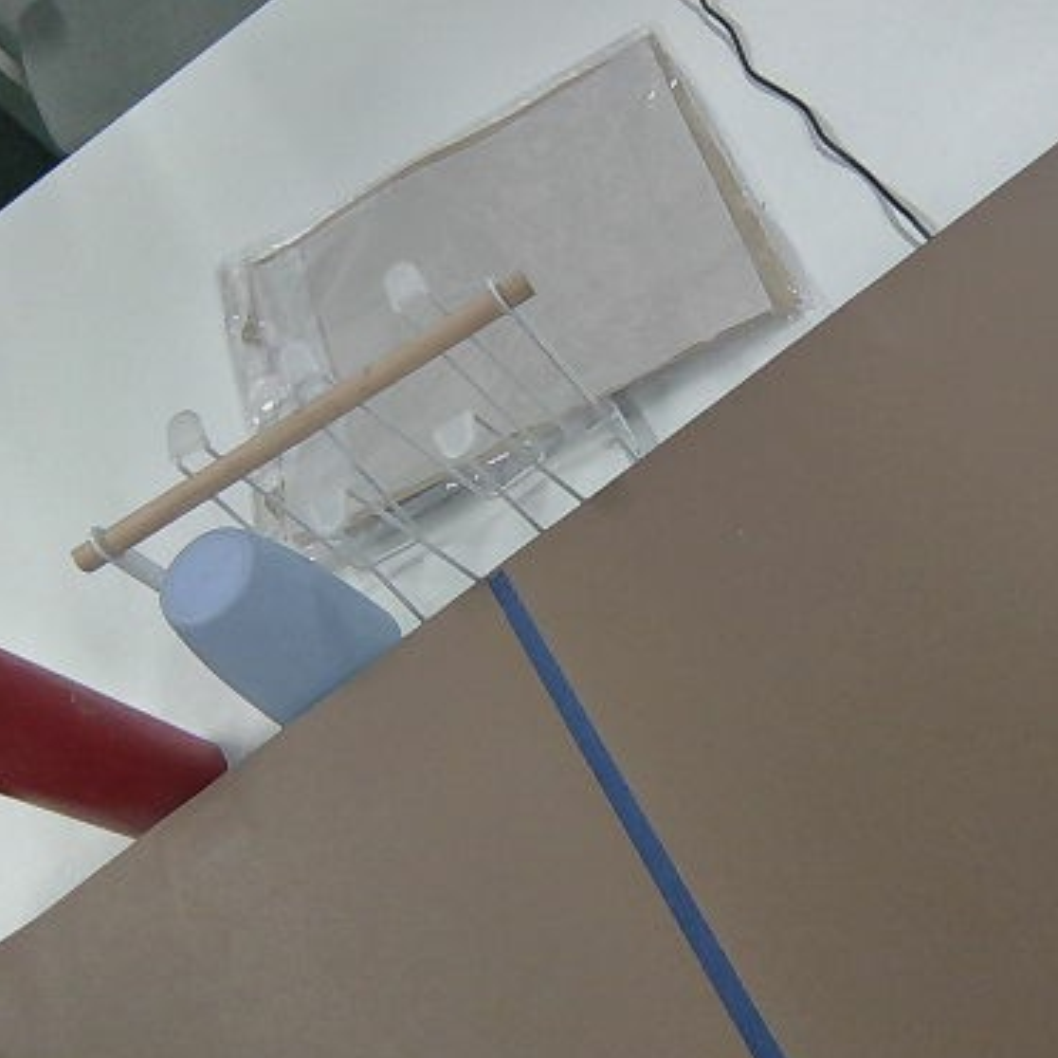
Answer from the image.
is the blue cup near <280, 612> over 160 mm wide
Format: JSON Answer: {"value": false}
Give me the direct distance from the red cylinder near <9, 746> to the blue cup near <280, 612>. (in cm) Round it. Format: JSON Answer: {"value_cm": 14}
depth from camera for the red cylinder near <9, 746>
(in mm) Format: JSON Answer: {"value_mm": 603}
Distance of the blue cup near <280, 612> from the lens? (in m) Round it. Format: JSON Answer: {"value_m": 0.61}
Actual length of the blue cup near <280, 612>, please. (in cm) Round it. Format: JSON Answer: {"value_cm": 10}
